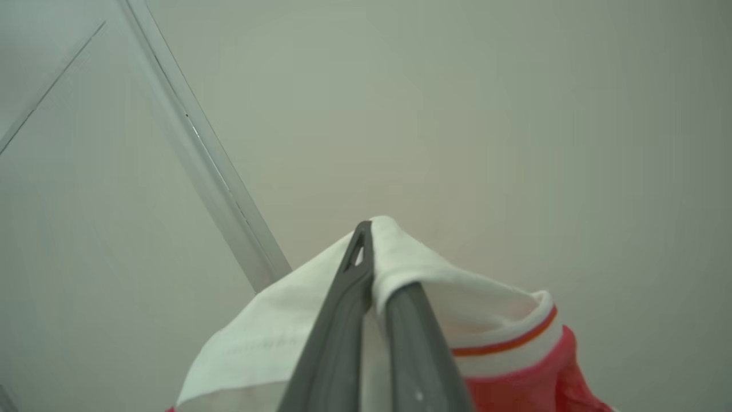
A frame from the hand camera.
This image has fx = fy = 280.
Looking at this photo, would you say the point at (151, 306) is nearer to the camera than the point at (380, 138)? True or false? Answer: False.
Guess how far the point at (94, 82) is from the lens. Use a full sentence. Answer: The range from the camera to the point at (94, 82) is 49.4cm.
depth from camera for the point at (107, 187)
Use a full sentence. Answer: Along the camera's viewing axis, the point at (107, 187) is 52.7cm out.
Work out how far the point at (139, 229) is from the camera's viewpoint. Use a full sentence. Answer: Along the camera's viewing axis, the point at (139, 229) is 52.5cm out.
What's the 3D distance the point at (94, 82) to the point at (380, 138)? Use a full sentence. Answer: Between the point at (94, 82) and the point at (380, 138), the distance is 54.3cm.
I need the actual distance from the point at (171, 214) to the point at (107, 187), not the on-screen one. Use a full sentence. Answer: The distance from the point at (171, 214) to the point at (107, 187) is 16.0cm.
What distance separates the point at (180, 333) from the camera? Use a full sentence. Answer: The point at (180, 333) lies at roughly 53.8cm from the camera.
